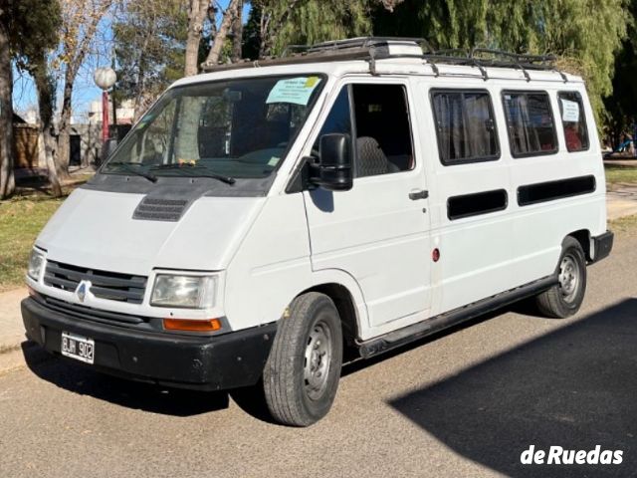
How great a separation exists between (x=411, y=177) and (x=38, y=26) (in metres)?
14.2

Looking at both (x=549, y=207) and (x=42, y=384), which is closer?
(x=42, y=384)

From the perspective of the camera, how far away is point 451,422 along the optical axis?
4.88 m

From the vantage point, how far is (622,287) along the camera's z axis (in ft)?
29.5

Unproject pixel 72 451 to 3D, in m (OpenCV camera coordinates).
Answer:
(-1.44, 1.24, 4.48)

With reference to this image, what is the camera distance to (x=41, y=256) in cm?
500

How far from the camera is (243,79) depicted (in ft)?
18.0

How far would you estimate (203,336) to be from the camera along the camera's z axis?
420 cm

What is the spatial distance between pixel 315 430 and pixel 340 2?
49.7 feet

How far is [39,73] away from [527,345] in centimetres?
1492

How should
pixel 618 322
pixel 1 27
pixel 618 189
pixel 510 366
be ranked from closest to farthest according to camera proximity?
pixel 510 366 → pixel 618 322 → pixel 1 27 → pixel 618 189

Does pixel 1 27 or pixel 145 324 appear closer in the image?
pixel 145 324

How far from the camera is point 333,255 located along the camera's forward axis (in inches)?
191

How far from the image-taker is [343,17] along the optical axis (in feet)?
61.5

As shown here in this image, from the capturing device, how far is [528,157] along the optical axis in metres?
6.79

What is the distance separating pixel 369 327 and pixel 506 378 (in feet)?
4.22

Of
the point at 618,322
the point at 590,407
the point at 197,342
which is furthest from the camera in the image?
the point at 618,322

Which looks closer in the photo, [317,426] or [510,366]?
[317,426]

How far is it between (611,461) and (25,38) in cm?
1660

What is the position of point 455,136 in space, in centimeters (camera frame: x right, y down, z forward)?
(107, -80, 598)

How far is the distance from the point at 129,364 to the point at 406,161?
7.96 feet

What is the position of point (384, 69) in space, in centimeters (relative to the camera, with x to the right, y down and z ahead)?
(47, -120, 541)

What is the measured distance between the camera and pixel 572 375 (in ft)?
19.0
